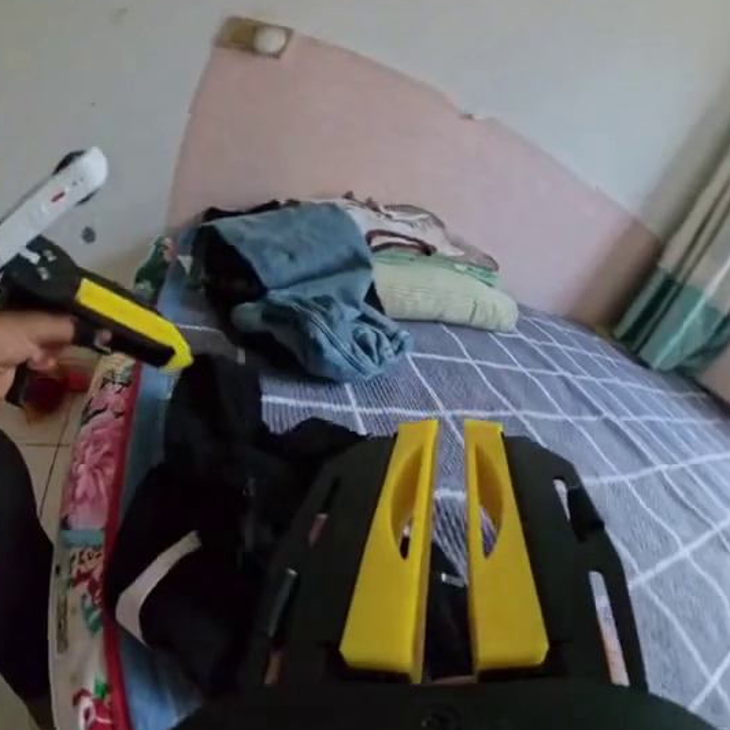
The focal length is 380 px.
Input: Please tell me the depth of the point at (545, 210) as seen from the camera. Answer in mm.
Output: The depth is 1296 mm.
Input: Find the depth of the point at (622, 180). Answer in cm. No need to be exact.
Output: Looks like 128 cm.
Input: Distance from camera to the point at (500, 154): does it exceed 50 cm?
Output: Yes.
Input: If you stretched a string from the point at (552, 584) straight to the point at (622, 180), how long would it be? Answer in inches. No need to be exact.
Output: The distance is about 70 in.
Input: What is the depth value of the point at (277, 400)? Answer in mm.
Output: Maybe 523 mm.
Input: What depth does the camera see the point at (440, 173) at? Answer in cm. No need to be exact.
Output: Depth: 115 cm.
